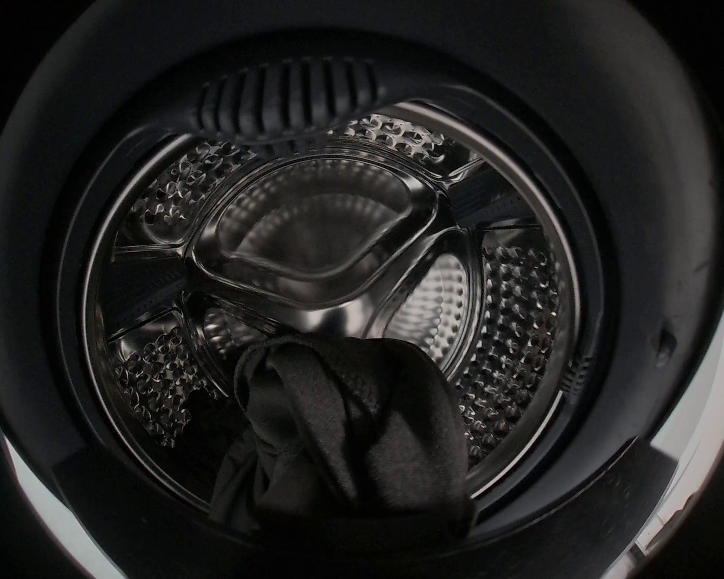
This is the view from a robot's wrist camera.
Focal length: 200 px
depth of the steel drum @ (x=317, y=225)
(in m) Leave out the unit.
0.268
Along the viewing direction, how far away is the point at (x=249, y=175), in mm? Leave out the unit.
233
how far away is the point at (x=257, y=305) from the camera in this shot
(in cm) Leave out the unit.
25.4
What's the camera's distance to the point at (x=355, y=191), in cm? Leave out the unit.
27.4
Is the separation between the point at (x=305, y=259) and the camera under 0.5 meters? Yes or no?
yes
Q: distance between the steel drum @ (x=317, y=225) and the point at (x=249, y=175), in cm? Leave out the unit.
12.6
